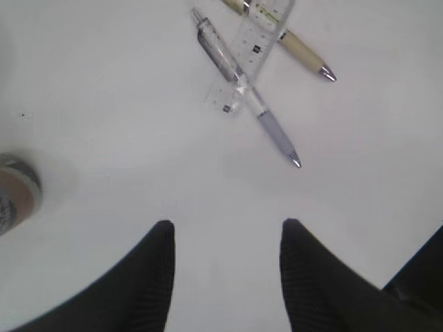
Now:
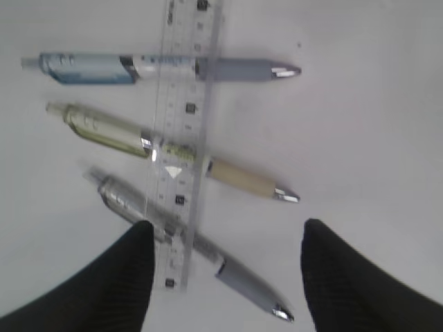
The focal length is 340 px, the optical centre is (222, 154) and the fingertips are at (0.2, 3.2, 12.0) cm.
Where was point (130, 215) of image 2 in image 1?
[214, 50]
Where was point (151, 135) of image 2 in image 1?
out of view
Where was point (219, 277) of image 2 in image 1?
[260, 118]
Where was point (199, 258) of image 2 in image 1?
[252, 98]
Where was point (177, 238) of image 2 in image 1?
[243, 78]
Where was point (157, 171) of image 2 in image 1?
[248, 23]
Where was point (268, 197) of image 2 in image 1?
[315, 72]
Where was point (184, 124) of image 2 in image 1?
out of view
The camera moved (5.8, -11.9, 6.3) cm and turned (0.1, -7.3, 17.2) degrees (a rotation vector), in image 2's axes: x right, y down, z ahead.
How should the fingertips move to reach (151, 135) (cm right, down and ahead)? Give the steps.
In image 1: out of view, so can't triangulate
Depth by eye ≈ 19.5 cm
Right of the camera = (x - centre x) · depth / focal length = (151 - 222) · 19.5 / 340 = -4.1 cm
Down from the camera = (y - centre y) · depth / focal length = (135 - 154) · 19.5 / 340 = -1.1 cm
From the fingertips = (right, down, depth) - fingertips = (-4.1, -1.1, 19.5) - (0.2, 3.2, 12.0) = (-4.3, -4.3, 7.5) cm
Would closing now pinch that exact spot? no
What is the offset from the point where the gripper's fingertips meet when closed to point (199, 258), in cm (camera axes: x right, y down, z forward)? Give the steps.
In image 1: (252, 98)
Lens distortion: small
Without the rotation = (252, 98) rotated by (-0.1, 7.3, -17.2) degrees = (277, 85)
Disparity in y = 85 - 258 = -173 px
Pixels from centre = 85 - 154 = -69 px
Depth = (focal length · move down - pixels from centre · move ahead) / disparity = (340 · (-11.9) - (-69) · 6.3) / (-173) = (-4046 - (-434.7)) / (-173) = -3611.3 / (-173) = 20.9 cm
Right of the camera = (x - centre x) · depth / focal length = (199 - 222) · 20.9 / 340 = -1.4 cm
Down from the camera = (y - centre y) · depth / focal length = (258 - 154) · 20.9 / 340 = 6.4 cm
From the fingertips = (right, down, depth) - fingertips = (-1.4, 6.4, 20.9) - (0.2, 3.2, 12.0) = (-1.6, 3.2, 8.9) cm
Would closing now pinch that exact spot? no
